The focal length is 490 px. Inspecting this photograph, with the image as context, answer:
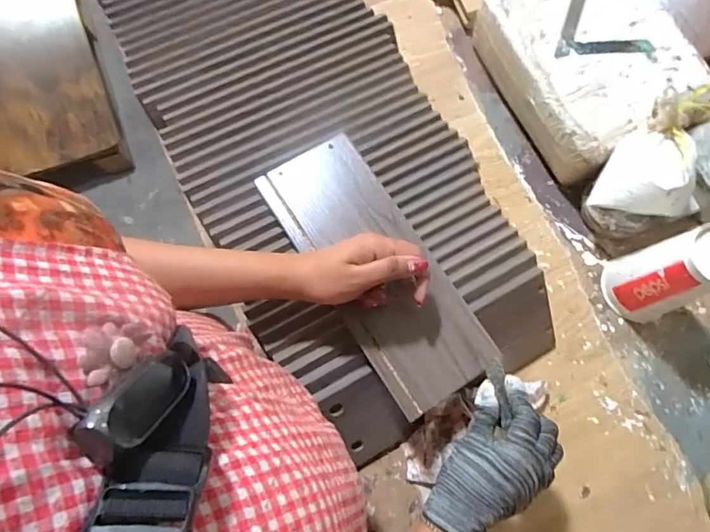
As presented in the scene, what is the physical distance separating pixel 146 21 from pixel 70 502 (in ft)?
1.994

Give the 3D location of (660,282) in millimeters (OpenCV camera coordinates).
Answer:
(333, 18, 512)

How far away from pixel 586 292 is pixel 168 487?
1.875ft

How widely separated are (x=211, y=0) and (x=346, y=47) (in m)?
0.189

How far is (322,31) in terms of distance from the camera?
0.625 m

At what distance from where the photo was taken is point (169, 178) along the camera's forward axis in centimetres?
169.7

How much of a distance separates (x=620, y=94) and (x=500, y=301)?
0.995 feet

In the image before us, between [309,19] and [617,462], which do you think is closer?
[617,462]

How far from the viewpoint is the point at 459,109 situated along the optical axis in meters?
0.702

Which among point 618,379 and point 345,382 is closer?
point 345,382

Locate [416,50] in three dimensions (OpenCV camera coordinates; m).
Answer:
(0.094, -0.321, 0.730)

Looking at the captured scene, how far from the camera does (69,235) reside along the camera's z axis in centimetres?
27.3

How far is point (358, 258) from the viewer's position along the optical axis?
1.434 ft

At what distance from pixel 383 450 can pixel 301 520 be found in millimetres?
330

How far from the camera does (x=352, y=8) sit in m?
0.631

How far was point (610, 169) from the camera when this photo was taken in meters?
0.569

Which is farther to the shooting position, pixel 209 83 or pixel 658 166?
pixel 209 83

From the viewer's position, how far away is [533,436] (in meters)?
0.423

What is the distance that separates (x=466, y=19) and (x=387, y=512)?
27.00 inches

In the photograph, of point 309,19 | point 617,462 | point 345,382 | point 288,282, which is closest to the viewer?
point 288,282

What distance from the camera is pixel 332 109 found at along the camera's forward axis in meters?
0.595

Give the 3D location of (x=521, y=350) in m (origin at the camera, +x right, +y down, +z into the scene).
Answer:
(0.198, 0.100, 0.564)

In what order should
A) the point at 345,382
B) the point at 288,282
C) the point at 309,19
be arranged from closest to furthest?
1. the point at 288,282
2. the point at 345,382
3. the point at 309,19
